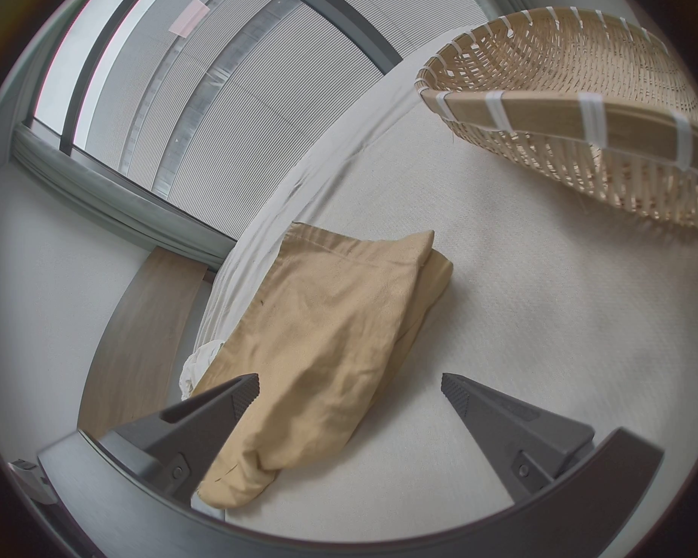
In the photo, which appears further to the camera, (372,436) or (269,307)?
(269,307)

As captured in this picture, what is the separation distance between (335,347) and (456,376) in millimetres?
70

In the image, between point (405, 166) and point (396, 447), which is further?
point (405, 166)

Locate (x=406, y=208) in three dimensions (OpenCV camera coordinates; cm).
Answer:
(5.2, -6.4, 16.8)

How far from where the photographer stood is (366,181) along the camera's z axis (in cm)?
24.1

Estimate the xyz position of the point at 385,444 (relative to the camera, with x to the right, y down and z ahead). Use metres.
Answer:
(0.022, 0.102, 0.097)

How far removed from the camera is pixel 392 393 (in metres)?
0.110

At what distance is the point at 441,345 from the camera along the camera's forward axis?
102 millimetres

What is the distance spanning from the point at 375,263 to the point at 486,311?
3.19 inches

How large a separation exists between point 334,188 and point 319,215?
0.177ft

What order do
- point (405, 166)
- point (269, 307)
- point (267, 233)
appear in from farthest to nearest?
point (267, 233)
point (269, 307)
point (405, 166)

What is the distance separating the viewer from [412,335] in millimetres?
108

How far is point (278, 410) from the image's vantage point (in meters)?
0.113

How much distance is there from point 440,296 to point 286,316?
0.171 metres

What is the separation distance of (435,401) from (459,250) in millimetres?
91

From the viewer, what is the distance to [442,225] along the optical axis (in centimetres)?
13.2

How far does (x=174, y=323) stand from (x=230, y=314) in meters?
0.694

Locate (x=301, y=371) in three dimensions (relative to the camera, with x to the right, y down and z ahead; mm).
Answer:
(-31, 59, 116)

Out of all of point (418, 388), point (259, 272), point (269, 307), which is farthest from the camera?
point (259, 272)

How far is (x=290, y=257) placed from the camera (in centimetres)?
26.9

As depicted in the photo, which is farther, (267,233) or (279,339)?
(267,233)

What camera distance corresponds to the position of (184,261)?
1045 millimetres

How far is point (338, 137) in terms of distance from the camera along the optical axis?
0.489 metres
